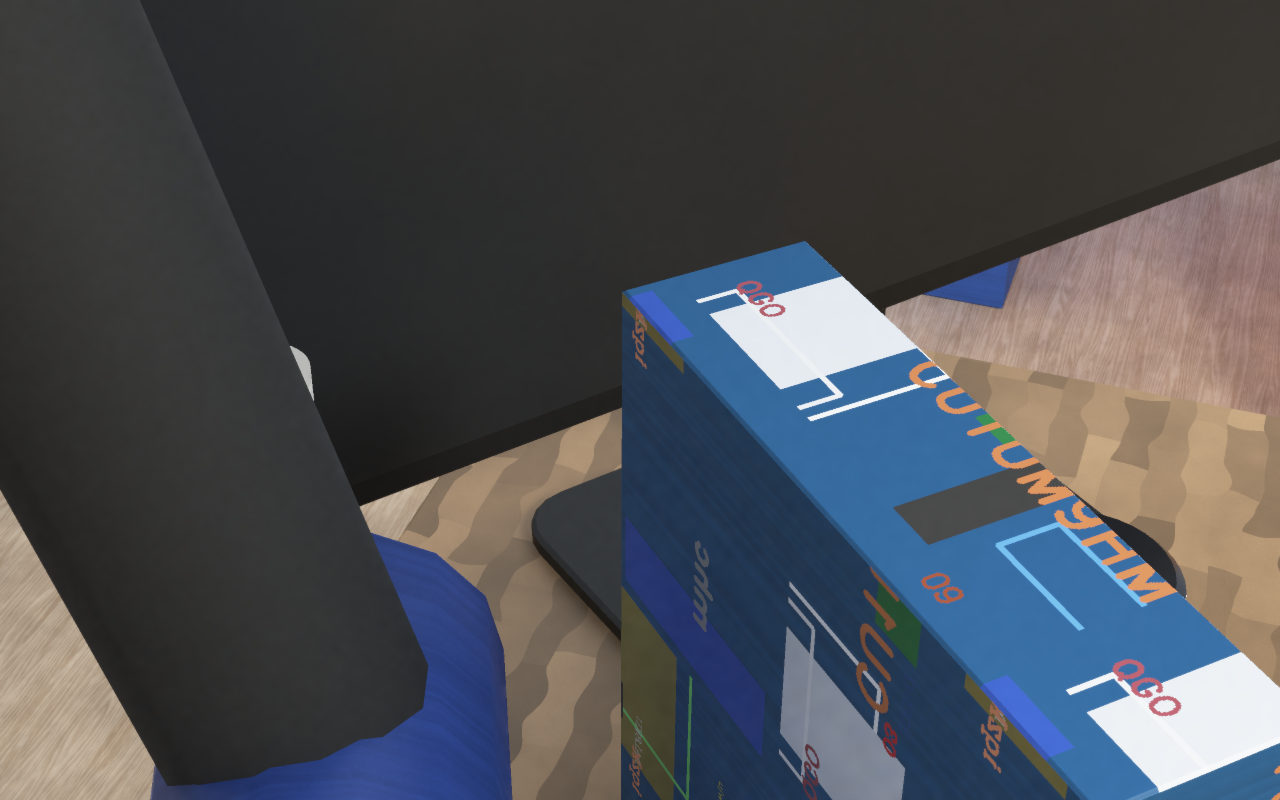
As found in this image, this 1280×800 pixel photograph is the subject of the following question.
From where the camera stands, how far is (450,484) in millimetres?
982

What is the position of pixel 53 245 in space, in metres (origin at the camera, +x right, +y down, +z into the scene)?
(-0.114, -0.030, 0.422)

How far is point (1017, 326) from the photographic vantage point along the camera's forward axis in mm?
2317

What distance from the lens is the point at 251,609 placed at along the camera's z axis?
483mm

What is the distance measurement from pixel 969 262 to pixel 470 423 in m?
0.24

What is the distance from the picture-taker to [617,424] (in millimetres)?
1019

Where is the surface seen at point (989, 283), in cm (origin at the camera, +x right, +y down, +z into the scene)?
(37.5, -12.5, 232.5)

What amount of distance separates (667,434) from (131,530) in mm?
144

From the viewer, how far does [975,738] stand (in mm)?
442

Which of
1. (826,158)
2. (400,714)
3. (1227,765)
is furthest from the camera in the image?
(826,158)

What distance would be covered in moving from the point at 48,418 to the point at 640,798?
258 millimetres

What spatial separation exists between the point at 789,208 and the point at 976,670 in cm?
40.5

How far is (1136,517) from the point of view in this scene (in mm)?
967

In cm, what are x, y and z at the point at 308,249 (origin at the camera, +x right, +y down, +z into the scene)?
(-10.8, -4.9, 70.7)

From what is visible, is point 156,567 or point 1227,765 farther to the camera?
point 156,567

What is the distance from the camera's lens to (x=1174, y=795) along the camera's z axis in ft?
1.36

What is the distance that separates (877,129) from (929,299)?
154.7 centimetres

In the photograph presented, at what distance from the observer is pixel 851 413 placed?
0.51 metres

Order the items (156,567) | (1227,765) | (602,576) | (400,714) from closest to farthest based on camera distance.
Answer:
(1227,765), (156,567), (400,714), (602,576)

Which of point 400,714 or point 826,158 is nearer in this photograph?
point 400,714

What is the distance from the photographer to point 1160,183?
94.2cm

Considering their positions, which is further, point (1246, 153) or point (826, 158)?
point (1246, 153)

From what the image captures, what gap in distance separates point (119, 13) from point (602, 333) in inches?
15.46
